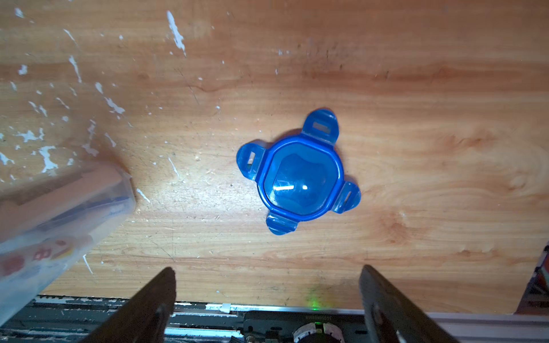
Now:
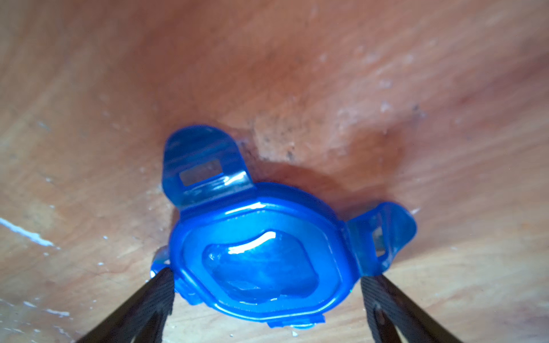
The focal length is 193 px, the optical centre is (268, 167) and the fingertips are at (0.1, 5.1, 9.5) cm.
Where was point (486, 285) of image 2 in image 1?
[383, 186]
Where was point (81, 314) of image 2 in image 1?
[134, 116]
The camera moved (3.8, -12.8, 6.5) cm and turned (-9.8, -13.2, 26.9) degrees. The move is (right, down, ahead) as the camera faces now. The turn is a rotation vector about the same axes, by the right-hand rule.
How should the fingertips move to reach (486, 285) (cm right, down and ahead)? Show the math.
Same point in image 1: (383, 186)
Lens distortion: small
With the camera's turn undone = (383, 186) rotated by (9.8, 13.2, -26.9) degrees = (443, 76)
Parallax in y = 76 - 285 = -209 px
Pixels from centre = 76 - 167 = -91 px
Depth = (focal length · move down - pixels from centre · move ahead) / parallax = (193 · (-12.8) - (-91) · 6.5) / (-209) = (-2470.4 - (-591.5)) / (-209) = -1878.9 / (-209) = 9.0 cm
Right of the camera ≈ 10.2 cm
Down from the camera ≈ 5.2 cm
Offset = (right, down, depth) - fingertips = (10.2, 5.2, 9.0) - (0.1, 5.1, 9.5) = (10.1, 0.1, -0.5) cm
Between the fingers? no
